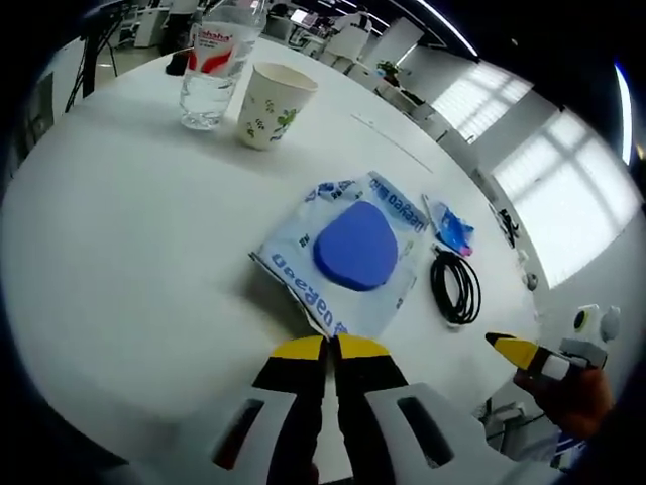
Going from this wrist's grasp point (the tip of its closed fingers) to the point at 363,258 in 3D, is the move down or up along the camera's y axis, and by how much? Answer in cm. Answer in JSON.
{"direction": "up", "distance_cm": 3.6}

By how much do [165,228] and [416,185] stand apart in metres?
0.41

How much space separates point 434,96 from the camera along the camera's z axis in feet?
11.49

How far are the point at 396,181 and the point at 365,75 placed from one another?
119.88 inches

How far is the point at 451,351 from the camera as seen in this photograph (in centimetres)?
20.9

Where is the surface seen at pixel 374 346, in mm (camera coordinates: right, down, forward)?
(21, 50, 91)

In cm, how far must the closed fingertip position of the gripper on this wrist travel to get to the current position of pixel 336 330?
1.5

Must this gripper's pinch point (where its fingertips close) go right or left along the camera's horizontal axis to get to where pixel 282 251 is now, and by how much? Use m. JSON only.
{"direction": "left", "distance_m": 0.031}

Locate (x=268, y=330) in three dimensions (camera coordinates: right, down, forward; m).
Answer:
(-0.039, 0.057, 0.125)

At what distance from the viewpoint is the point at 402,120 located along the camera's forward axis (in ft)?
2.50

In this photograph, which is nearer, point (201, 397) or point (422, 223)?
point (201, 397)

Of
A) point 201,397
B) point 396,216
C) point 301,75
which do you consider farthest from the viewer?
point 396,216

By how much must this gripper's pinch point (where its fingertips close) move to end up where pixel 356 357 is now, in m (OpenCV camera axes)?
(0.014, -0.001, -0.043)

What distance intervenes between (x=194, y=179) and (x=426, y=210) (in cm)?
35.6

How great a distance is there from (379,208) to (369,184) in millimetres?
36

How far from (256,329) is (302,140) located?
228 millimetres

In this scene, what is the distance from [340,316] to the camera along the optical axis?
14.8 centimetres

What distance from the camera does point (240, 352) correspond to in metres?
0.11

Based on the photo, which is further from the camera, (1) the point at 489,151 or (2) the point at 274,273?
(1) the point at 489,151

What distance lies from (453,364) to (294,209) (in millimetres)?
258

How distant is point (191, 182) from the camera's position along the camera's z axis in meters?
0.14

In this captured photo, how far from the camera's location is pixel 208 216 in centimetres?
13.9

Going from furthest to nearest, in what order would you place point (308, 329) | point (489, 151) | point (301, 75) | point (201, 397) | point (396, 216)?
point (489, 151) → point (396, 216) → point (301, 75) → point (308, 329) → point (201, 397)

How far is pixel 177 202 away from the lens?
0.421 ft

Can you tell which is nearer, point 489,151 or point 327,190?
point 327,190

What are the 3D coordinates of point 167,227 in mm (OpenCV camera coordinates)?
(-113, -9, 116)

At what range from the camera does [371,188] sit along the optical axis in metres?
0.26
